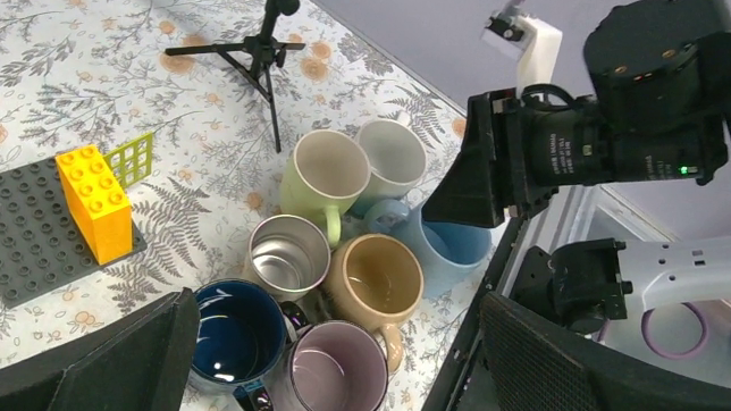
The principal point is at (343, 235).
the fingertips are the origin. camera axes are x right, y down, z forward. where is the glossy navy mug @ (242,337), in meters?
-0.095, 0.080, 0.322
